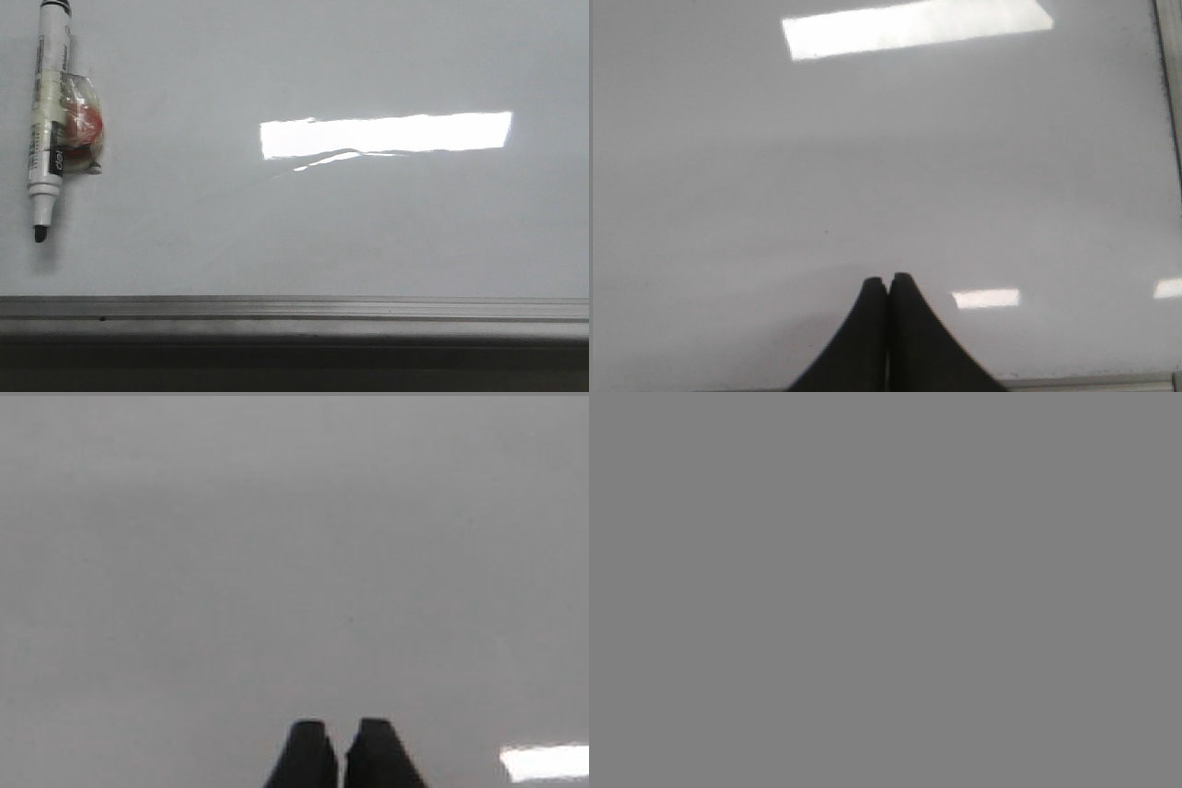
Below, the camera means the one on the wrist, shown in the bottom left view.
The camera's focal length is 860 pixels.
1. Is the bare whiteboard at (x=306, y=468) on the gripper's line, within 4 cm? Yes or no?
yes
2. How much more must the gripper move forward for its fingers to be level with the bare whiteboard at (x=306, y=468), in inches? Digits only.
2.3
